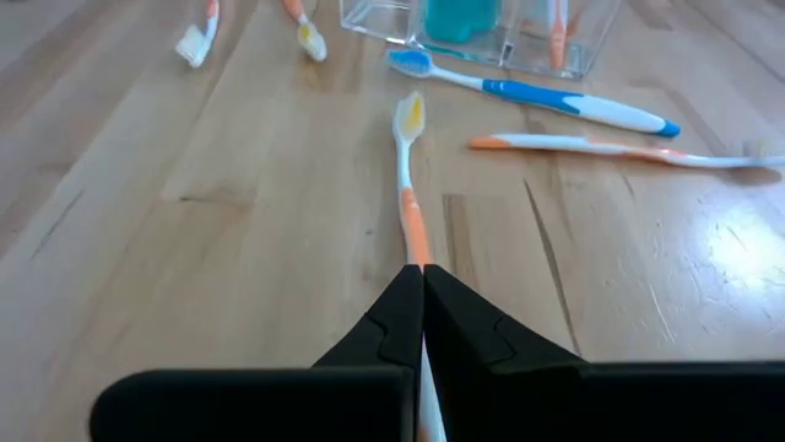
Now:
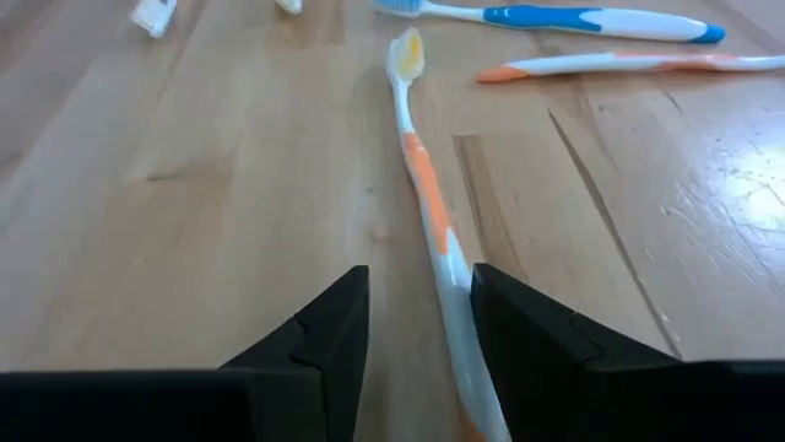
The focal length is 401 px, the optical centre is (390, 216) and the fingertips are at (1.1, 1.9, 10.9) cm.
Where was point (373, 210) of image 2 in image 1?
[370, 251]
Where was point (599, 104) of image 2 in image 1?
[567, 181]
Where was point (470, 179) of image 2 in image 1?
[452, 236]
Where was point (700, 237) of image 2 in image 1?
[628, 306]
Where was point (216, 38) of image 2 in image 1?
[247, 73]
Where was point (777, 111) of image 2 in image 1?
[707, 204]
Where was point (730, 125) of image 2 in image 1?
[670, 213]
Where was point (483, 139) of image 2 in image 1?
[467, 200]
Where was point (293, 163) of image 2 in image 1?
[306, 201]
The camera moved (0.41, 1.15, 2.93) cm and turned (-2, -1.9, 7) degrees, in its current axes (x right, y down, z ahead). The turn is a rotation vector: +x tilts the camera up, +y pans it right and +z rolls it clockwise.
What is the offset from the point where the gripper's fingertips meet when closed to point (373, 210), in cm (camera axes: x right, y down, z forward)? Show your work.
In image 1: (370, 251)
Lens distortion: small
Without the rotation = (370, 251) rotated by (2, 1.9, -7) degrees = (387, 238)
Shift in y = 238 - 210 = 28 px
Pixels from centre = 238 - 216 = 22 px
Depth = (focal length * move down - pixels from centre * move ahead) / shift = (401 * 1.15 - 22 * 2.93) / 28 = (461.15 - 64.46) / 28 = 396.69 / 28 = 14.2 cm
Right of the camera = (x - centre x) * depth / focal length = (373 - 390) * 14.2 / 401 = -0.6 cm
Down from the camera = (y - centre y) * depth / focal length = (210 - 216) * 14.2 / 401 = -0.2 cm
From the fingertips = (right, down, depth) - fingertips = (-0.6, -0.2, 14.2) - (1.1, 1.9, 10.9) = (-1.7, -2.1, 3.3) cm
Would closing now pinch that exact spot? no
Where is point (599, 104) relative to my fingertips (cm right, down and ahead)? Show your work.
In image 1: (567, 181)
Lens distortion: small
Without the rotation = (567, 181) rotated by (2, 1.9, -7) degrees = (577, 144)
Shift in y = 144 - 104 = 40 px
Pixels from centre = 144 - 216 = -72 px
Depth = (focal length * move down - pixels from centre * move ahead) / shift = (401 * 1.15 - (-72) * 2.93) / 40 = (461.15 - (-210.96)) / 40 = 672.11 / 40 = 16.8 cm
Right of the camera = (x - centre x) * depth / focal length = (599 - 390) * 16.8 / 401 = 8.8 cm
Down from the camera = (y - centre y) * depth / focal length = (104 - 216) * 16.8 / 401 = -4.7 cm
From the fingertips = (right, down, depth) - fingertips = (8.8, -4.7, 16.8) - (1.1, 1.9, 10.9) = (7.7, -6.6, 5.9) cm
Would closing now pinch that exact spot? no
